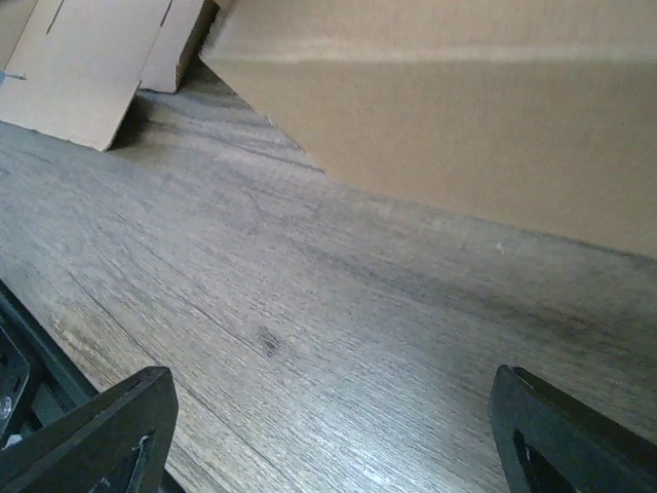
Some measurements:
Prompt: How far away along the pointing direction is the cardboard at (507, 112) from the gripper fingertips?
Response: The cardboard at (507, 112): 1.8 centimetres.

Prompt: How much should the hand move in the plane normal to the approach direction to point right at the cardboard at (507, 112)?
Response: The gripper should go 3.7 centimetres to the right and 6.1 centimetres up.

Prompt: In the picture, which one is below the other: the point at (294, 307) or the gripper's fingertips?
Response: The gripper's fingertips appear below the point at (294, 307) in the picture.

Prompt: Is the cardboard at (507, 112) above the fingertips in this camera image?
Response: Yes.

